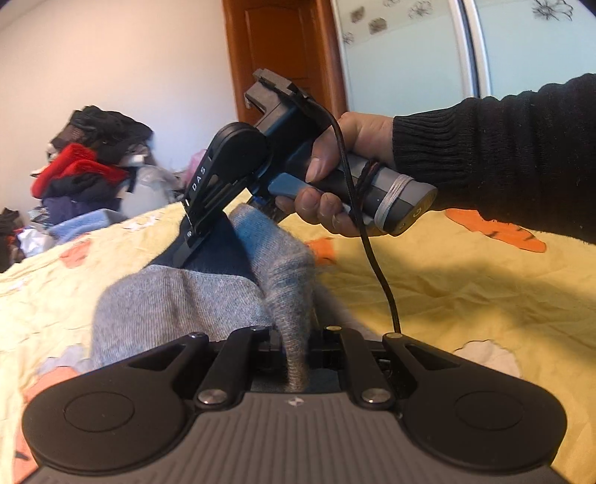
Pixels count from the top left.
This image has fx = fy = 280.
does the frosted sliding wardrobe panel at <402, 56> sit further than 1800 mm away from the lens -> No
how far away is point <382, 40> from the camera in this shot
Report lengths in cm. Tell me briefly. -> In camera coordinates, point <382, 40> has a depth of 88.9 cm.
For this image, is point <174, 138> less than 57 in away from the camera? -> No
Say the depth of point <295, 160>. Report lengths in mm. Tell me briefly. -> Seen from the camera, point <295, 160> lies at a depth of 237 mm.
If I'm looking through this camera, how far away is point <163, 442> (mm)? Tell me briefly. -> The camera sees point <163, 442> at a depth of 41 mm.
